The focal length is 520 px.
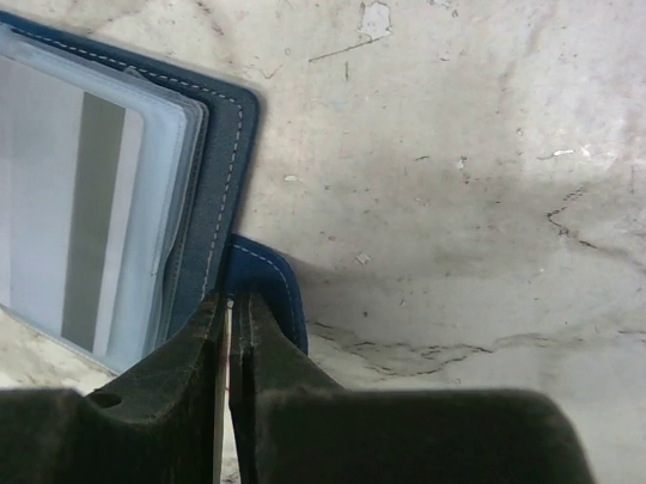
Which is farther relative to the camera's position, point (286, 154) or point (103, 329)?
point (103, 329)

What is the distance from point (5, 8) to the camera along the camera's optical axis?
0.133m

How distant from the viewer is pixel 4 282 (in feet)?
0.543

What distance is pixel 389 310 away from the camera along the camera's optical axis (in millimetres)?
145

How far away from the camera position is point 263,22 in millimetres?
120

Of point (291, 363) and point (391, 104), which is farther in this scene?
point (391, 104)

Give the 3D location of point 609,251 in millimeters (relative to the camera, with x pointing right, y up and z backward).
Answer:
(64, -2, -125)

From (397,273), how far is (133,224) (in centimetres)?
7.4

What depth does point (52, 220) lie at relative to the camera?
0.485 ft

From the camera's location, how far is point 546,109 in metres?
0.115

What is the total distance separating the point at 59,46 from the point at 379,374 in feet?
0.427

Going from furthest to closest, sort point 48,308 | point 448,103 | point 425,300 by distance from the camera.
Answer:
point 48,308 → point 425,300 → point 448,103

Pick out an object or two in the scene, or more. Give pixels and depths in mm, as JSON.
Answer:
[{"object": "blue strap", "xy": [267, 283], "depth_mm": 149}]

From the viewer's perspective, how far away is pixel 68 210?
0.145m

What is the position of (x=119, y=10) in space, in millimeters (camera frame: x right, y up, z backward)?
(-52, 59, -126)

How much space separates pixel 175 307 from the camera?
156 mm

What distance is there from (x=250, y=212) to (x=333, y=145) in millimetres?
30
